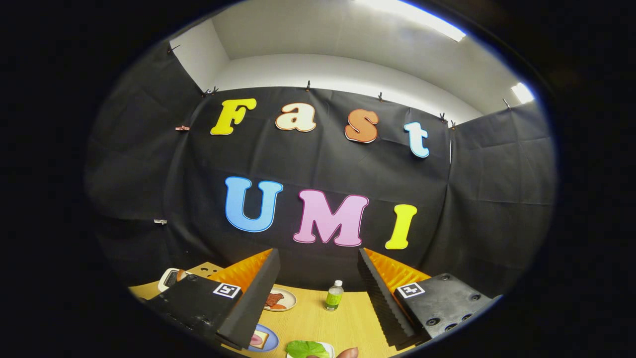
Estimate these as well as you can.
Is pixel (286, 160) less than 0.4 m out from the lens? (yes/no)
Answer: no
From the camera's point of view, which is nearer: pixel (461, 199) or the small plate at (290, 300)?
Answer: the small plate at (290, 300)
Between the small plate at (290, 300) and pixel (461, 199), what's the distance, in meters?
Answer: 1.194 m
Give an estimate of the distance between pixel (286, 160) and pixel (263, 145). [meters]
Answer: 0.186 m
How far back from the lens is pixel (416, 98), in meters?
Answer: 1.378 m
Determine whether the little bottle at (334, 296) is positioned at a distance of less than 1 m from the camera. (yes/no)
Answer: yes
